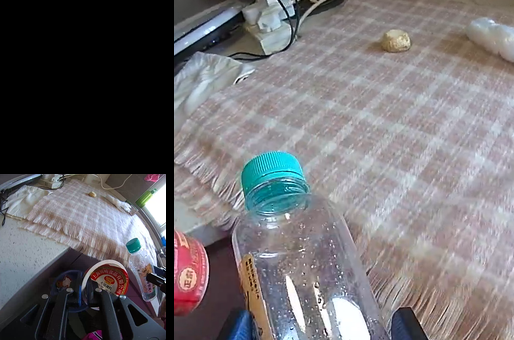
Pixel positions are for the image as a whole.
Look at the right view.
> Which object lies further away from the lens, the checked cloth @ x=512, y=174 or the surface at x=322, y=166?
The surface at x=322, y=166.
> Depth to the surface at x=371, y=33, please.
Roughly 42.2 centimetres.
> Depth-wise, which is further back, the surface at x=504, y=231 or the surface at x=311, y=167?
The surface at x=311, y=167.
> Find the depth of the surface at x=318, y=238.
Roughly 12.7 centimetres.
